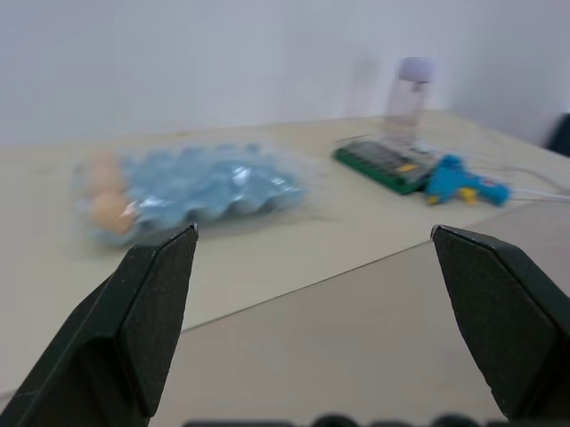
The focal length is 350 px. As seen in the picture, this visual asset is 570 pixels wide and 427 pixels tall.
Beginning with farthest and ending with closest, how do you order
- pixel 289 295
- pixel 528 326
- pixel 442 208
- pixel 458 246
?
pixel 442 208
pixel 289 295
pixel 458 246
pixel 528 326

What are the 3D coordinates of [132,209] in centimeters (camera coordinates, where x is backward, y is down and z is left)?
(-33.1, -0.4, 14.3)

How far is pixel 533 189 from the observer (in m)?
0.578

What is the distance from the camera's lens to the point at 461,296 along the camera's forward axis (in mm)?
87

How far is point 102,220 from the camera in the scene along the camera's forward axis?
0.313 meters

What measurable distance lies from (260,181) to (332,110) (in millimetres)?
421

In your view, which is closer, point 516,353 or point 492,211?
point 516,353

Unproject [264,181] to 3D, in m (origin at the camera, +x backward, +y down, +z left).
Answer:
(-0.401, -0.037, 0.023)

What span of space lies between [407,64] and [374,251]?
0.417 m

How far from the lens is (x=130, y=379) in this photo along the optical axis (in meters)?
0.064

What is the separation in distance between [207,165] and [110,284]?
346mm

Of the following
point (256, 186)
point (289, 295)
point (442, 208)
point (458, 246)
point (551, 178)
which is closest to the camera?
point (458, 246)

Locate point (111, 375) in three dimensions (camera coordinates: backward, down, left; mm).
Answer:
(-61, 29, 30)

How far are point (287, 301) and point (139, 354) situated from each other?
0.252 m

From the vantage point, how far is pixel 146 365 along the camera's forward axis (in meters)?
0.068

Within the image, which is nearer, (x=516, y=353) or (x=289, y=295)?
(x=516, y=353)

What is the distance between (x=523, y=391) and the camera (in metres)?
0.065

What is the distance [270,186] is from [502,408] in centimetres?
34.0

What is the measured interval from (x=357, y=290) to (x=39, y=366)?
0.298 metres

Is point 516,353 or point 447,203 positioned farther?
point 447,203

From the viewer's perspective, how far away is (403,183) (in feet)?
1.659

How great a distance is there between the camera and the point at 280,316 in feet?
0.967

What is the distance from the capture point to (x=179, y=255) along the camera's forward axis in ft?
0.286
